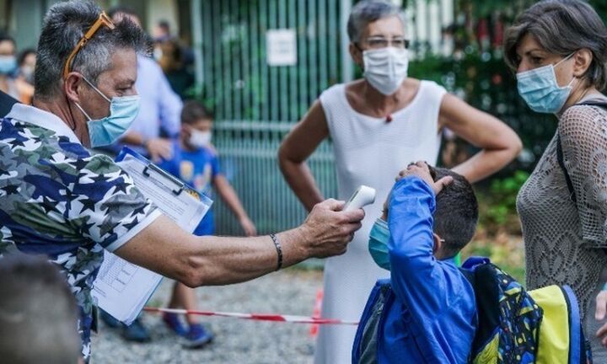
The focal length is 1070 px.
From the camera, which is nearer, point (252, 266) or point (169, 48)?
point (252, 266)

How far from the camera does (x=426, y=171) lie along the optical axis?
3.35m

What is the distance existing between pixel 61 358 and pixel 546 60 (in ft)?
7.72

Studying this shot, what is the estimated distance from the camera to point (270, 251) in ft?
11.1

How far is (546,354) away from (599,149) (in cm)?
76

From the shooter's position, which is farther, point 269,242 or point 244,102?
point 244,102

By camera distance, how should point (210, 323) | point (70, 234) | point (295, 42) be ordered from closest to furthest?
point (70, 234) → point (210, 323) → point (295, 42)

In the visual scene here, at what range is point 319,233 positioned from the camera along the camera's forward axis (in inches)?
135

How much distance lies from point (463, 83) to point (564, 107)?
24.0ft

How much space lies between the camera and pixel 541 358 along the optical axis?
3059mm

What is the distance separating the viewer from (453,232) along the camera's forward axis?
341cm

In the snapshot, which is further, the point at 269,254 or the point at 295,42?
the point at 295,42

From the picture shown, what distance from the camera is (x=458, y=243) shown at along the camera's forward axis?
11.2ft

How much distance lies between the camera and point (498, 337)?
3.02 metres

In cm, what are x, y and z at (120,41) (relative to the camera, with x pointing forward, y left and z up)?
(350, 60, 46)

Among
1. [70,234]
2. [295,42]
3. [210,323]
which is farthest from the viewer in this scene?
[295,42]

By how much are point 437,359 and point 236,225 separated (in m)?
7.67

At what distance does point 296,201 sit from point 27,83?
294 cm

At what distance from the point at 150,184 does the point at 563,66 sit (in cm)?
150

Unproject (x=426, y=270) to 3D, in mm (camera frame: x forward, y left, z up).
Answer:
(3000, -343, -249)

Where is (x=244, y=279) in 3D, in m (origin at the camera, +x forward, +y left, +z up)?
(3.38, 0.18, -0.31)

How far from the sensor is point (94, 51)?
11.3 feet

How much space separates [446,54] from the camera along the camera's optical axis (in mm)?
11328
